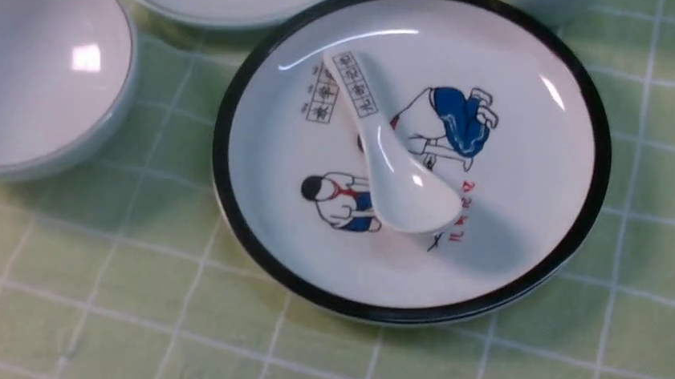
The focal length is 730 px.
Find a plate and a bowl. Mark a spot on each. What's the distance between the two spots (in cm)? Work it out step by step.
Plate: at (484, 89), depth: about 37.5 cm
Bowl: at (17, 66), depth: about 42.3 cm
Gap across the image: about 25.9 cm
Depth gap = 42.3 - 37.5 = 4.8 cm
Straight-line distance = sqrt(gap across the image^2 + depth gap^2) = sqrt(25.9^2 + 4.8^2) = 26.3 cm
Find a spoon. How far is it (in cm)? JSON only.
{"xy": [416, 203], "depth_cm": 33.6}
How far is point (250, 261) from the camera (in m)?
0.359
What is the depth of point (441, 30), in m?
0.388
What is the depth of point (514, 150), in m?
0.359
